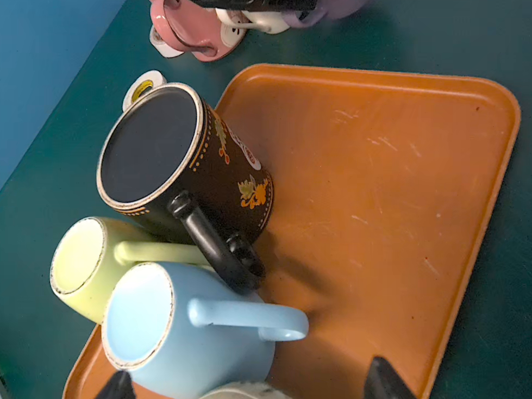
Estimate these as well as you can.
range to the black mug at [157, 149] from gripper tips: 20 cm
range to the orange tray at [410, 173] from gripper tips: 24 cm
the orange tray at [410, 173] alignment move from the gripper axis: right: 14 cm / down: 3 cm
